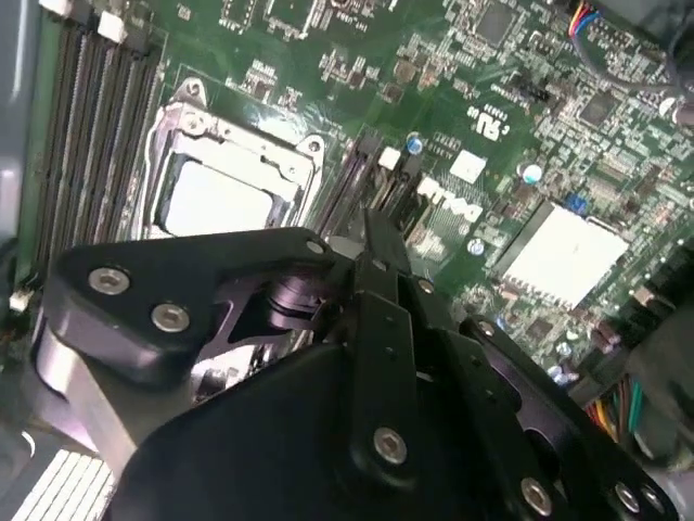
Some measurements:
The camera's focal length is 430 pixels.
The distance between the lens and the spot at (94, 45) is 0.168 m.
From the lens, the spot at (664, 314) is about 0.210 m away.
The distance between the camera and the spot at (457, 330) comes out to 0.116 m.
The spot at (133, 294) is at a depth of 0.075 m.
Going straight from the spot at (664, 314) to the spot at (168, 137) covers 0.249 m.
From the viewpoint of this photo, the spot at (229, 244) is 0.101 m away.
